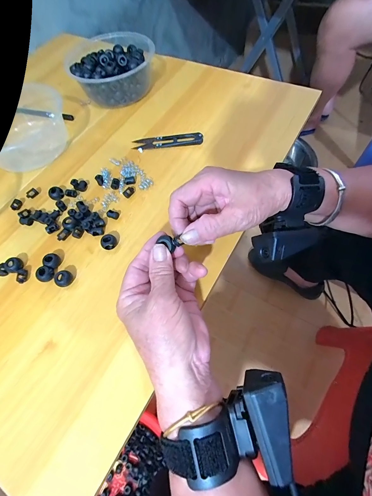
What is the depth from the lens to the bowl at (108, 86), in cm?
38.5
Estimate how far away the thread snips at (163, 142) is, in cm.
34.5
